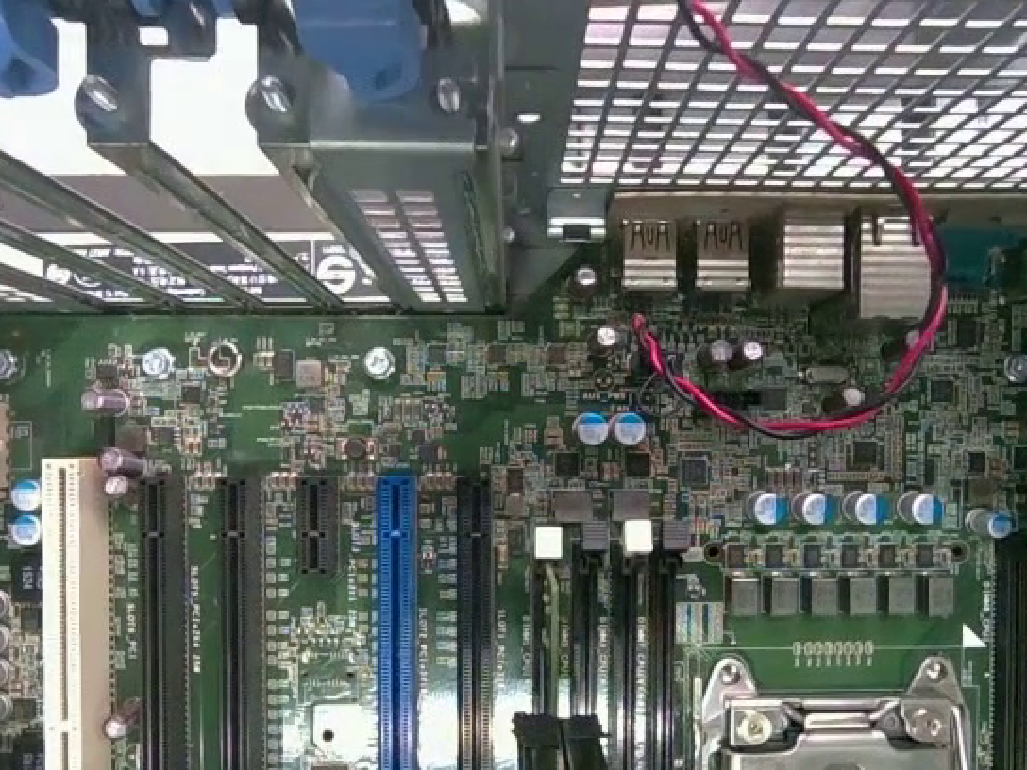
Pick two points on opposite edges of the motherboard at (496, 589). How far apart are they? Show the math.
Actual size ~ 26.3 cm
Endpoints: (12, 602), (996, 576)
Apparent size = sqrt((996 - 12)**2 + (602 - 576)**2) = 984 px
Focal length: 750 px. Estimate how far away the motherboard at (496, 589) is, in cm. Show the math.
Distance from the camera = focal length * actual size / apparent size = 750 * 26.3 / 984 = 20.0 cm
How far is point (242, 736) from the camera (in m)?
0.20
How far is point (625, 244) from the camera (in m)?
0.18
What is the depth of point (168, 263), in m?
0.15
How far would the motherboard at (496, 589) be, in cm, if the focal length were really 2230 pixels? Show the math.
Distance from the camera = focal length * actual size / apparent size = 2230 * 26.3 / 984 = 59.6 cm
